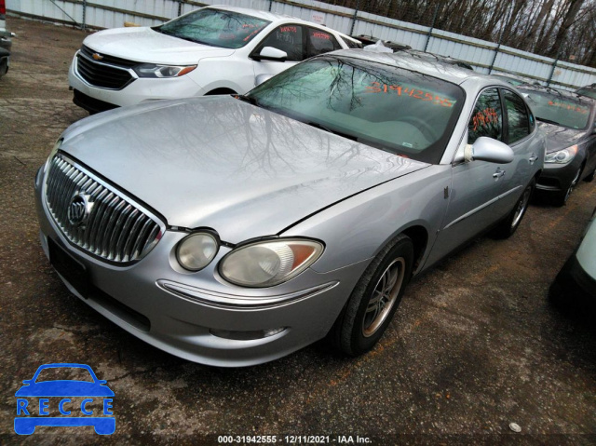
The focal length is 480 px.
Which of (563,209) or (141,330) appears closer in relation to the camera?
(141,330)

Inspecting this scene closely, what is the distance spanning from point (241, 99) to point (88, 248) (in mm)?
1830

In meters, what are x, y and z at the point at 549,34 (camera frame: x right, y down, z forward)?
(12.09, -9.03, 23.12)

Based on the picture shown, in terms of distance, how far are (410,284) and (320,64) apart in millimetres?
1838

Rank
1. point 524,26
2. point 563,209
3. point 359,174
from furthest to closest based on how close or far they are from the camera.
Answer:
point 524,26 > point 563,209 > point 359,174

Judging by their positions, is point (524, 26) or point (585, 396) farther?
point (524, 26)

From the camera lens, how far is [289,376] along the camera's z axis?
244cm

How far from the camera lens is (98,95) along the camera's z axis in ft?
16.3

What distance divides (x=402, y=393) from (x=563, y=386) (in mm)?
1073

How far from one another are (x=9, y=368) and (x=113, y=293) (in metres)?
0.58

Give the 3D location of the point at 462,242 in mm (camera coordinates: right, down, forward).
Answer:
(1227, 146, 3598)

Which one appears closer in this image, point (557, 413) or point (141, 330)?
point (141, 330)

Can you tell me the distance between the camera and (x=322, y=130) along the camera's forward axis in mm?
3061

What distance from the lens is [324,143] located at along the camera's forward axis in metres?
2.86

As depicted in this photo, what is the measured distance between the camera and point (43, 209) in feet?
8.07

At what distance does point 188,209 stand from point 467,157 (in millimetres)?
1885

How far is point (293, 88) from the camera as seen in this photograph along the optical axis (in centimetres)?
356

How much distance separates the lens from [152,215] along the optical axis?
6.66ft

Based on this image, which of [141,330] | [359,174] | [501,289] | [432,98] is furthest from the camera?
[501,289]

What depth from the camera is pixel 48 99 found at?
6379 mm

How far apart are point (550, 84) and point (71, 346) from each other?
21119mm

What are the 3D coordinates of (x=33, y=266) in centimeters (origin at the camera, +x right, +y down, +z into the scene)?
(-157, 26, 287)

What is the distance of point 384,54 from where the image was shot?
4012mm
